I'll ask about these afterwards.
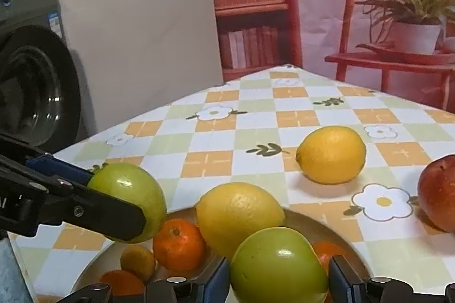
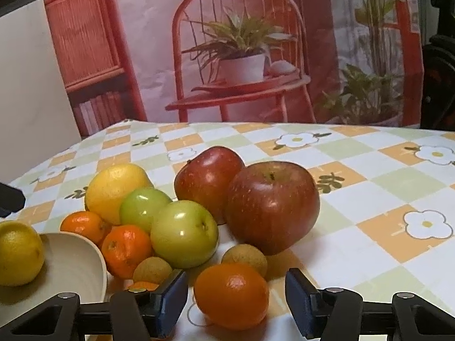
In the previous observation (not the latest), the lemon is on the right.
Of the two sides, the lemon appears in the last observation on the left.
